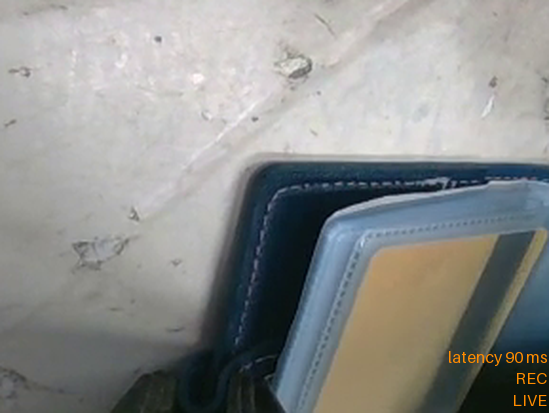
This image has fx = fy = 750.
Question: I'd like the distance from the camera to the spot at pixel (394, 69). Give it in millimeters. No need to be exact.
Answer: 141 mm.

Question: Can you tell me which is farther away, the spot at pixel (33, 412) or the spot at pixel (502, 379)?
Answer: The spot at pixel (502, 379).

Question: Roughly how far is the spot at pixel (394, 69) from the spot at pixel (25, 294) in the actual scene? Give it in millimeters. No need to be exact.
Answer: 77 mm.

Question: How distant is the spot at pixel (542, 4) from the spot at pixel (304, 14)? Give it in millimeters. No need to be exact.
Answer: 55 mm.

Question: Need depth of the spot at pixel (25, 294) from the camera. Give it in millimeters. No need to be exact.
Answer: 122 mm.

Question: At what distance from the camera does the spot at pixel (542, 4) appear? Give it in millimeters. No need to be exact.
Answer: 153 mm.

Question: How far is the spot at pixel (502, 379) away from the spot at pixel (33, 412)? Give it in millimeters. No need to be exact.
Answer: 115 mm.

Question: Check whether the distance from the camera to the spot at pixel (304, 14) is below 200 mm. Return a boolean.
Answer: True

